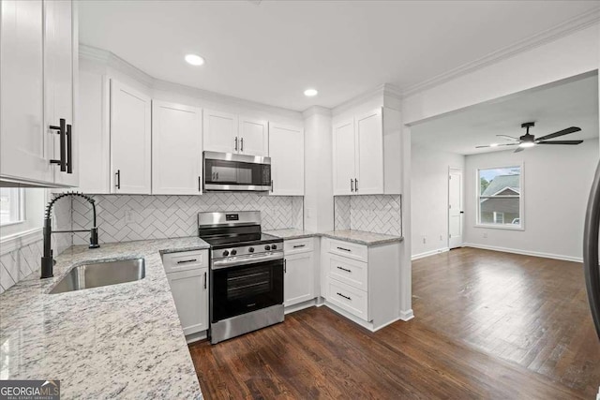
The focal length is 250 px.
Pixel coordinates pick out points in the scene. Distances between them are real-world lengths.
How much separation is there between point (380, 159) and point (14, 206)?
116 inches

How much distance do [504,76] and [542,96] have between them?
5.03ft

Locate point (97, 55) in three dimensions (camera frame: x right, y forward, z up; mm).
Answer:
(-1651, 2078, 1179)

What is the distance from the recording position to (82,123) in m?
2.05

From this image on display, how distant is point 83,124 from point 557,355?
4.45 m

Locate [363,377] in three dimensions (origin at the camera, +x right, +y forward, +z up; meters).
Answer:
(0.49, 1.98, -1.38)

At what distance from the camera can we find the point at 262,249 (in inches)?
107

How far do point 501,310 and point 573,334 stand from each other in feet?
2.07

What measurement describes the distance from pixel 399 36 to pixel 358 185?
5.16 feet

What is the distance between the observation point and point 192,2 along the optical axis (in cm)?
159

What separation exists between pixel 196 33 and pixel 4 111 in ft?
5.65

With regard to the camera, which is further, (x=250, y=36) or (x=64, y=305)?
(x=250, y=36)

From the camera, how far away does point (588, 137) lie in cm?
496

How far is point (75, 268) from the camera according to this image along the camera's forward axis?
169cm

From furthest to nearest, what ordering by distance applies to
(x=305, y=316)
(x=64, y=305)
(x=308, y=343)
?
(x=305, y=316)
(x=308, y=343)
(x=64, y=305)

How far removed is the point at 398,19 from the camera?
1.75m

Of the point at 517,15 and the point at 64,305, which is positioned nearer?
the point at 64,305

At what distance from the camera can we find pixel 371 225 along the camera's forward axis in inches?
131

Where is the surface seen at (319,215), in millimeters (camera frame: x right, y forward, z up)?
(253, 3352, -210)

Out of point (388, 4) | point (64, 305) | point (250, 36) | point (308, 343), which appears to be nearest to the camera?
point (64, 305)

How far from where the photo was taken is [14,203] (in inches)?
59.7

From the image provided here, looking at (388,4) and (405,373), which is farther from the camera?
(405,373)

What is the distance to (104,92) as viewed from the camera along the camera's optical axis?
2.12 meters
